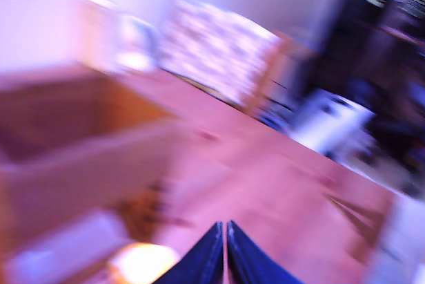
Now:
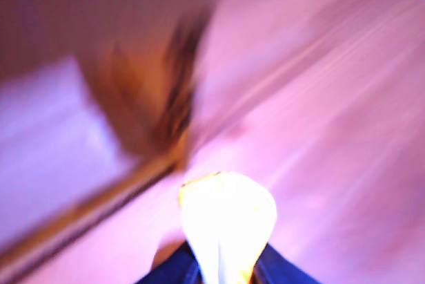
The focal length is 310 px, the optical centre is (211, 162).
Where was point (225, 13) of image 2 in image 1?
[184, 163]
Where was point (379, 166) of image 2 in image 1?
[264, 246]
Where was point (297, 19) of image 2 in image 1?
[224, 167]
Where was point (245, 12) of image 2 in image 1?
[195, 162]
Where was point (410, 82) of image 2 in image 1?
[283, 202]
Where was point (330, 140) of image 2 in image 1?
hidden
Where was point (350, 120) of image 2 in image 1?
[250, 223]
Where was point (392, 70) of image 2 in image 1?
[274, 196]
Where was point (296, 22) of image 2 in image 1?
[223, 168]
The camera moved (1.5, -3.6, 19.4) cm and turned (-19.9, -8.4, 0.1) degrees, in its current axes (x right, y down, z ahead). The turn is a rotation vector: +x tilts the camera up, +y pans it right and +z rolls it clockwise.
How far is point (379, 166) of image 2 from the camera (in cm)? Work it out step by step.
Same point in image 1: (264, 246)
Lens distortion: small
With the camera's turn undone = (264, 246) rotated by (19.9, 8.4, -0.1) degrees = (310, 137)
Shift in x = 310 − 379 = -69 px
Pixels from centre = 310 − 211 = 99 px
Depth = (focal length × move right − pixels from centre × move ahead) ÷ shift = (310 × 1.5 − 99 × 19.4) ÷ (-69) = (465 − 1920.6) ÷ (-69) = -1455.6 ÷ (-69) = 21.1 cm
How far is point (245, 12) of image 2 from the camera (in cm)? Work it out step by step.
Same point in image 1: (195, 162)
Lens distortion: small
With the camera's turn undone = (195, 162) rotated by (19.9, 8.4, -0.1) degrees = (241, 49)
Shift in y = 49 − 12 = 37 px
Pixels from centre = 49 − 162 = -113 px
Depth = (focal length × move down − pixels from centre × move ahead) ÷ shift = (310 × (-3.6) − (-113) × 19.4) ÷ 37 = (-1116 − (-2192.2)) ÷ 37 = 1076.2 ÷ 37 = 29.1 cm
